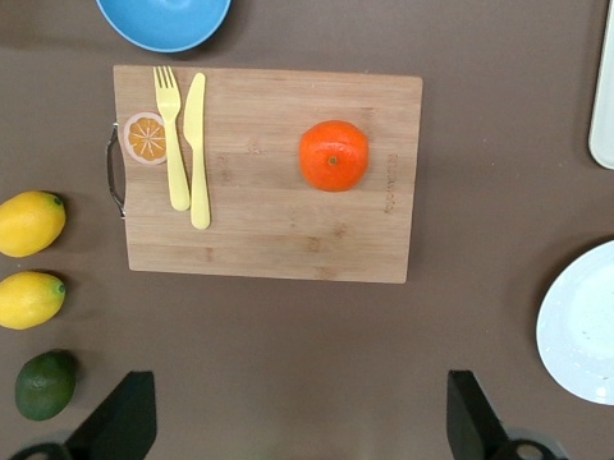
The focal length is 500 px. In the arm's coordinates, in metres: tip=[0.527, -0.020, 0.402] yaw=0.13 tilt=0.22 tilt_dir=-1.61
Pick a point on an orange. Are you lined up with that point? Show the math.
Orange: at (334, 150)
Spot straight below the gripper: (335, 155)
Gap right in the picture ≈ 0.000 m
Gap up in the picture ≈ 0.005 m
Picture right, in the arm's axes = (cos(yaw), sin(yaw)) = (cos(0.13), sin(0.13)) = (0.992, 0.130)
Picture up, in the arm's axes = (-sin(yaw), cos(yaw)) = (-0.130, 0.992)
Move = gap right × picture right + gap up × picture up = 0.000 × (0.992, 0.130) + 0.005 × (-0.130, 0.992) = (-0.001, 0.005) m
Goal = tip + move = (0.527, -0.020) + (-0.001, 0.005) = (0.526, -0.015) m
Length of the move = √((-0.001)² + 0.005²) = 0.005 m
Lined up (within 0.02 m)? 0.005 < 0.02, so yes
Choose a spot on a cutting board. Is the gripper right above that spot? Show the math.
Cutting board: at (280, 228)
Spot straight below the gripper: (335, 155)
Gap right in the picture ≈ -0.066 m
Gap up in the picture ≈ -0.096 m
Picture right, in the arm's axes = (cos(yaw), sin(yaw)) = (cos(0.13), sin(0.13)) = (0.992, 0.130)
Picture up, in the arm's axes = (-sin(yaw), cos(yaw)) = (-0.130, 0.992)
Move = gap right × picture right + gap up × picture up = -0.066 × (0.992, 0.130) + (-0.096) × (-0.130, 0.992) = (-0.053, -0.104) m
Goal = tip + move = (0.527, -0.020) + (-0.053, -0.104) = (0.474, -0.124) m
Length of the move = √((-0.053)² + (-0.104)²) = 0.117 m
Lined up (within 0.02 m)? 0.117 ≥ 0.02, so no
